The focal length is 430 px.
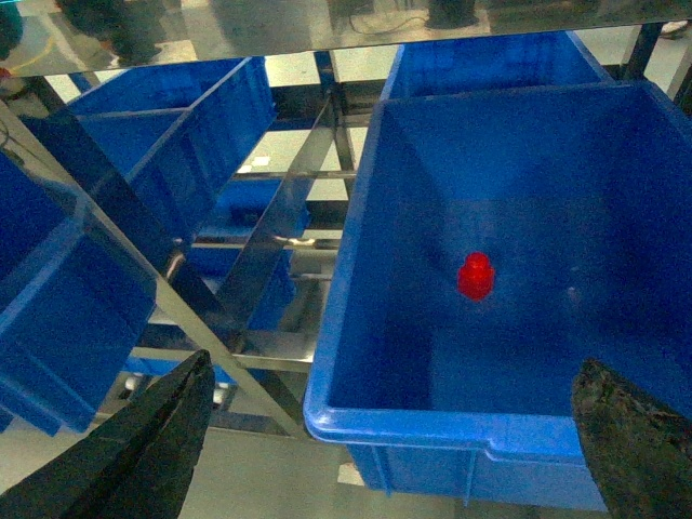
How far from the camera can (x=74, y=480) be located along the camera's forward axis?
6.3cm

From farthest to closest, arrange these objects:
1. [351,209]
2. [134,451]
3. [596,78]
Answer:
[596,78]
[351,209]
[134,451]

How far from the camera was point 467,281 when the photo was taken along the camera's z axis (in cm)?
52.6

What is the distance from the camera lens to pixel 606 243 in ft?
1.892

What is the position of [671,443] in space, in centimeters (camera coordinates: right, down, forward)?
(5.3, 2.9, 7.1)

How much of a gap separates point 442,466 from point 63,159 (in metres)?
0.354

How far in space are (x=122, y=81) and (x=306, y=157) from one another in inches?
18.84

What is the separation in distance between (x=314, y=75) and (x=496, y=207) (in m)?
0.591

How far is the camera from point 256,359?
540 millimetres

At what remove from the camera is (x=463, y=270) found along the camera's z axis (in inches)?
20.75

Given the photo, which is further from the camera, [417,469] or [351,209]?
[351,209]

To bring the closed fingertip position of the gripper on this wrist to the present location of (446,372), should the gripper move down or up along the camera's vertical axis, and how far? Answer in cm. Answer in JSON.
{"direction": "down", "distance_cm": 9.3}

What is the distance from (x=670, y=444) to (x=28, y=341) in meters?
0.494

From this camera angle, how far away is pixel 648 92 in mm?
521

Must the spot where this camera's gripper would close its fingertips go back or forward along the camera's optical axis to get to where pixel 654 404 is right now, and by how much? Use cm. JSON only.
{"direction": "back", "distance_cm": 2.0}

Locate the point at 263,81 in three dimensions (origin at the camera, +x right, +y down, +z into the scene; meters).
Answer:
(-0.207, -0.425, 0.983)

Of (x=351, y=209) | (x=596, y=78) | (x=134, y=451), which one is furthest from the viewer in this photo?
(x=596, y=78)

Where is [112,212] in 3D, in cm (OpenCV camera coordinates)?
(-19.8, -4.6, 35.3)

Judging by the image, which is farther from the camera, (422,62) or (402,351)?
(422,62)

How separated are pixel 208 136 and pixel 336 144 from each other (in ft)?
1.296

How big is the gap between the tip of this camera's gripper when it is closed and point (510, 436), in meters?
0.181

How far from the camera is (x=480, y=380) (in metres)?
0.467

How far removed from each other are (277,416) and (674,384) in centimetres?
56.1

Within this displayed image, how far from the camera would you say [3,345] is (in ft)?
1.243

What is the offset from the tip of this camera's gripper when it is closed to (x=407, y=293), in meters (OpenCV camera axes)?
(0.060, 0.010, 0.464)

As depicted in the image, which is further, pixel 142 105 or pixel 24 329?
pixel 142 105

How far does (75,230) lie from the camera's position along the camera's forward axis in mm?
462
